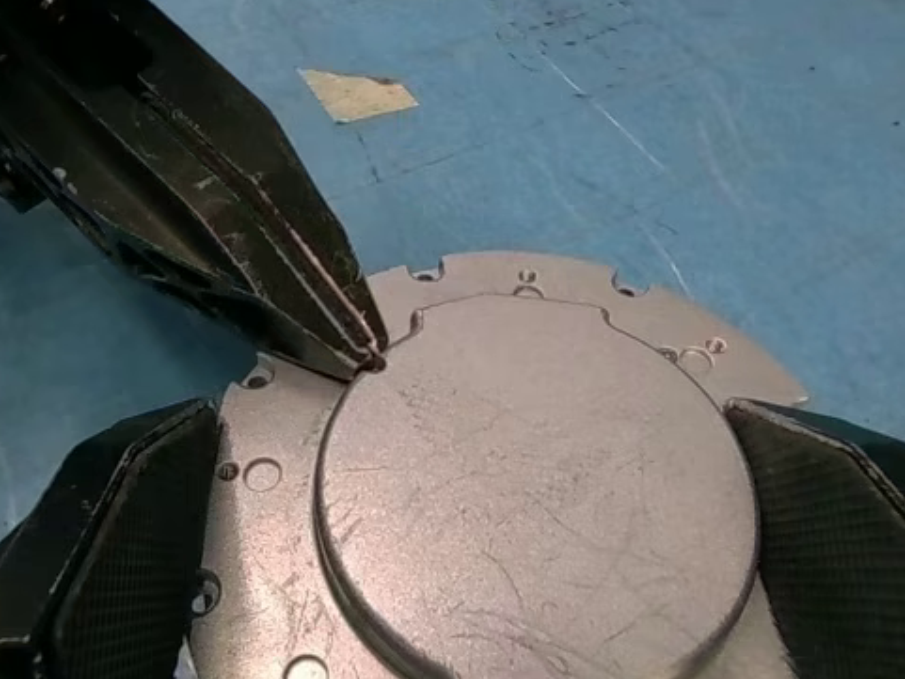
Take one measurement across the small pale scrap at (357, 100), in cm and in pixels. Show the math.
Real size ≈ 2.8 cm
Opposite edges: (314, 95), (413, 107)
Size in the image = sqrt((413 - 314)^2 + (107 - 95)^2) = 100 px
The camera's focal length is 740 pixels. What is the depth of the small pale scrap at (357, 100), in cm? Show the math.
Depth = focal length * real size / size in the image = 740 * 2.8 / 100 = 20.7 cm
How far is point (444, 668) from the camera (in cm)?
7.4
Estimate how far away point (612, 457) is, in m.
0.088
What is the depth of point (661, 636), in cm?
7.6
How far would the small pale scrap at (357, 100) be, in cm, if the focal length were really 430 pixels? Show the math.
Depth = focal length * real size / size in the image = 430 * 2.8 / 100 = 12.0 cm
